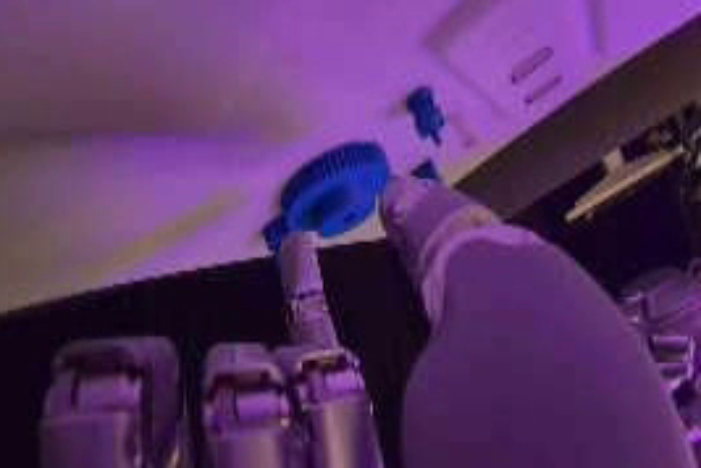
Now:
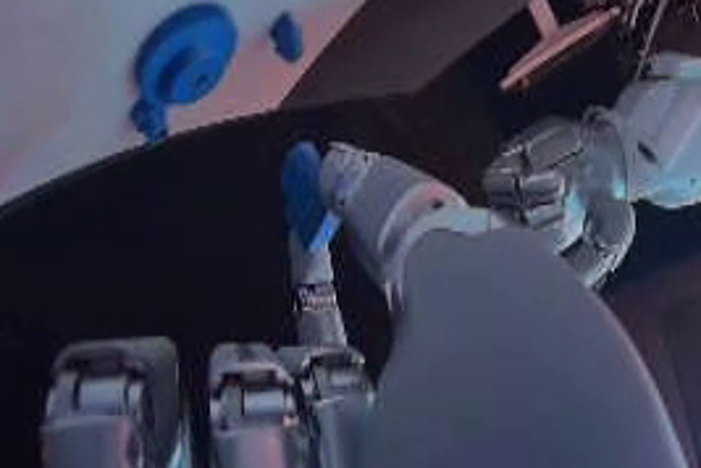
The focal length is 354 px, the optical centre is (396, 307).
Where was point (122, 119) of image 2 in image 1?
[254, 233]
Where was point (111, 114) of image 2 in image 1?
[245, 226]
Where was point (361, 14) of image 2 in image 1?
[485, 164]
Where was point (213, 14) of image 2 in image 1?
[376, 157]
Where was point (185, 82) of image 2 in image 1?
[333, 219]
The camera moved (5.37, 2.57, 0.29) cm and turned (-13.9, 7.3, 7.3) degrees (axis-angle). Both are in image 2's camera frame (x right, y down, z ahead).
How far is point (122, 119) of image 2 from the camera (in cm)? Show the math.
In image 1: (254, 233)
Lens distortion: too large to triangulate
Depth ~ 16.3 cm
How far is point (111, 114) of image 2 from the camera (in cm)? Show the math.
In image 1: (245, 226)
Lens distortion: too large to triangulate
Depth ~ 15.3 cm
